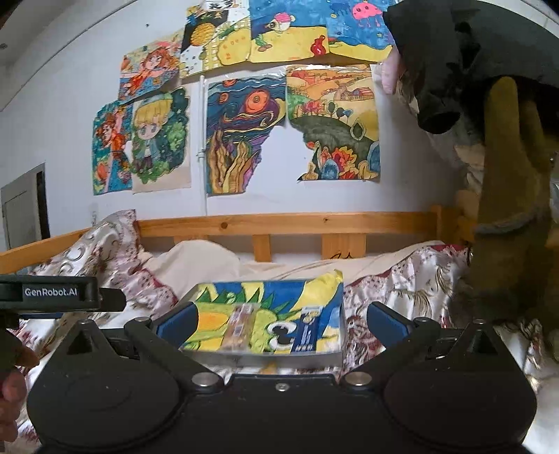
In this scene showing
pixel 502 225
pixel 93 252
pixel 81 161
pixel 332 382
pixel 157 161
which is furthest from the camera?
pixel 81 161

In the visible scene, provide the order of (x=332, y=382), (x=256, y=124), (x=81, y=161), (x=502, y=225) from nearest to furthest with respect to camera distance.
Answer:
1. (x=332, y=382)
2. (x=502, y=225)
3. (x=256, y=124)
4. (x=81, y=161)

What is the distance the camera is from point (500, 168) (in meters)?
0.253

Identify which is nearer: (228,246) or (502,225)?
(502,225)

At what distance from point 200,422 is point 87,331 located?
0.184 ft

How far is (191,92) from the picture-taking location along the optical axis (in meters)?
0.731

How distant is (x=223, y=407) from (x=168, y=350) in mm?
29

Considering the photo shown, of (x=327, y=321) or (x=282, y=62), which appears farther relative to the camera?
(x=282, y=62)

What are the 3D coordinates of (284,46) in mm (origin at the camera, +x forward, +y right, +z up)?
(648, 4, 606)

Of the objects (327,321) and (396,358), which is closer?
(396,358)

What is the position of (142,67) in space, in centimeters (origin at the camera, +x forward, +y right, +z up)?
(73.4, -54.2, 67.5)

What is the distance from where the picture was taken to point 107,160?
2.736 ft

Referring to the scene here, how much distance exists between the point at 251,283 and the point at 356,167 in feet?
1.406

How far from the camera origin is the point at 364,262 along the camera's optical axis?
615 millimetres

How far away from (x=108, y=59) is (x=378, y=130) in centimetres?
116.1

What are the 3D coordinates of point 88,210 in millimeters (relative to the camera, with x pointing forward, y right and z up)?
(898, -839, 134)

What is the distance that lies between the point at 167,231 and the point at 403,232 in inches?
27.42

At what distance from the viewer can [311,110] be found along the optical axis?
69.0 centimetres

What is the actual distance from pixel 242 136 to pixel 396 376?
0.784 metres

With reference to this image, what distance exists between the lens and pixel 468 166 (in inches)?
16.02

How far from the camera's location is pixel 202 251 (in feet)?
2.272

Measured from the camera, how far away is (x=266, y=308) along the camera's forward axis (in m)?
0.550

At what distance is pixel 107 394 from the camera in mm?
41
